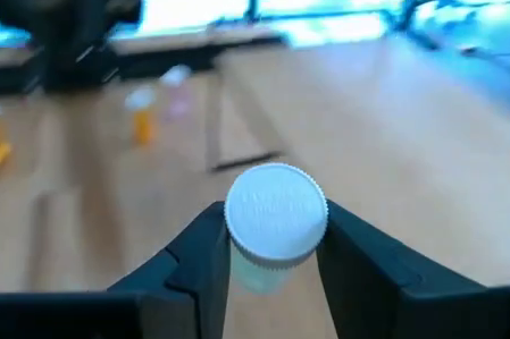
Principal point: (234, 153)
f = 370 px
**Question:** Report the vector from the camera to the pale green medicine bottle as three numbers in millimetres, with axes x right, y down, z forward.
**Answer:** (7, 22, 86)

